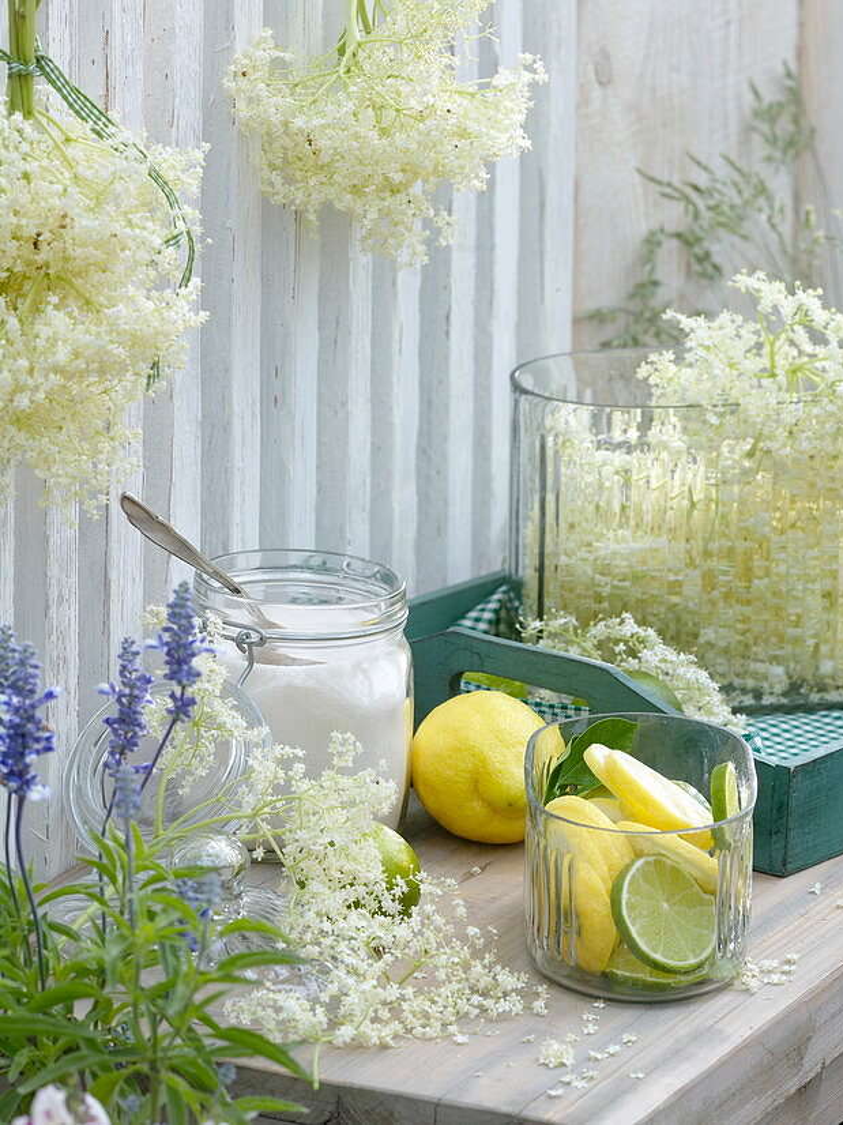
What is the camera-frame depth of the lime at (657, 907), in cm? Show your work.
Opposite edges: (664, 855), (664, 973)
Real span across the line of sight ≈ 4.9 cm
Span in pixels = 973 - 855 = 118 px
Focal length ≈ 3750 px
Depth = focal length × real span / span in pixels = 3750 × 4.9 / 118 = 155.7 cm
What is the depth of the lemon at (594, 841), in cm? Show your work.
Opposite edges: (551, 800), (623, 868)
Real span across the line of sight ≈ 4.1 cm
Span in pixels = √((623 - 551)² + (868 - 800)²) = 99 px
Depth = focal length × real span / span in pixels = 3750 × 4.1 / 99 = 155.3 cm
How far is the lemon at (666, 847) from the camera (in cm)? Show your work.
Opposite edges: (616, 825), (718, 877)
Real span across the line of sight ≈ 4.7 cm
Span in pixels = √((718 - 616)² + (877 - 825)²) = 114 px
Depth = focal length × real span / span in pixels = 3750 × 4.7 / 114 = 154.6 cm
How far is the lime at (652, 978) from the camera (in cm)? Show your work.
Opposite edges: (610, 955), (700, 981)
Real span across the line of sight ≈ 3.9 cm
Span in pixels = √((700 - 610)² + (981 - 955)²) = 94 px
Depth = focal length × real span / span in pixels = 3750 × 3.9 / 94 = 155.6 cm
